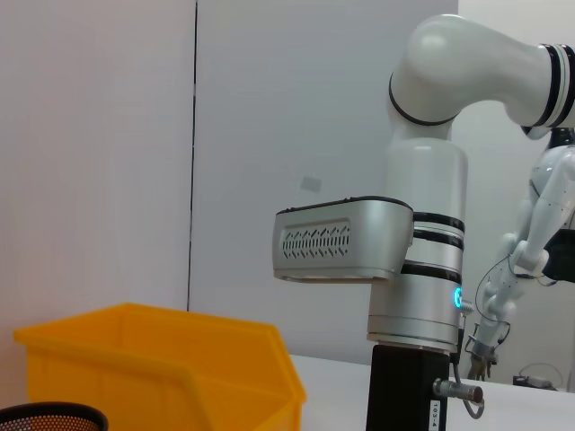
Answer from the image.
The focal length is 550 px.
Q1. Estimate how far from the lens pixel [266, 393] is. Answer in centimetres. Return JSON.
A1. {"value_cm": 50}

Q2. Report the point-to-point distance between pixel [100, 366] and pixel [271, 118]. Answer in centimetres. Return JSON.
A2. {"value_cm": 52}

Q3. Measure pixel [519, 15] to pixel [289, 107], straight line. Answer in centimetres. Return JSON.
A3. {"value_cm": 191}

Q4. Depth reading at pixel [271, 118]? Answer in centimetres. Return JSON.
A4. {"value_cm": 85}

